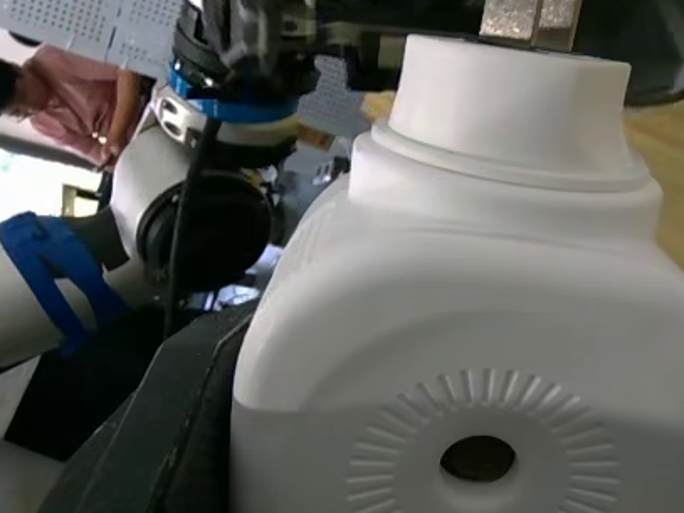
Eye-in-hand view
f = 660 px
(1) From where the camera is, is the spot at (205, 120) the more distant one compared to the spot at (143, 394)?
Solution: Yes
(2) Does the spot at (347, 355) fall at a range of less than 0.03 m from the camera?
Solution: No
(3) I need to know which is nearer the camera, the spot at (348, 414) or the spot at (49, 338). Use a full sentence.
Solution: In the comparison between the spot at (348, 414) and the spot at (49, 338), the closer to the camera is the spot at (348, 414).
